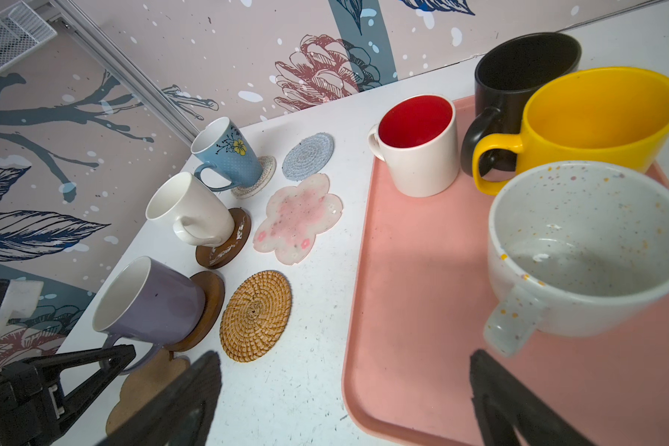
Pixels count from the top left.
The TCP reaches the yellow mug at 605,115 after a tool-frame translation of 21.1 cm to the right, 6.7 cm up and 15.0 cm forward.
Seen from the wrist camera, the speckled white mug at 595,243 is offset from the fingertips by 19.7 cm to the right.
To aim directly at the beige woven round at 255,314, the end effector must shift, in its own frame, down.
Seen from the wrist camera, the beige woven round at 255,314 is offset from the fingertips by 11.2 cm to the left.
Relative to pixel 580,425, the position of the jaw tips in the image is higher.
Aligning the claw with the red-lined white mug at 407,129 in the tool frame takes 8.0 cm to the right and 4.1 cm up.
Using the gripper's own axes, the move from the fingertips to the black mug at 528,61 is 18.7 cm to the right, 10.7 cm up and 22.7 cm forward.
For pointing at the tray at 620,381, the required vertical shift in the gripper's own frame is down.
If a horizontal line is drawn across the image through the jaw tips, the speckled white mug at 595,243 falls above it.
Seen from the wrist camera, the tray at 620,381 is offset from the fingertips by 18.8 cm to the right.
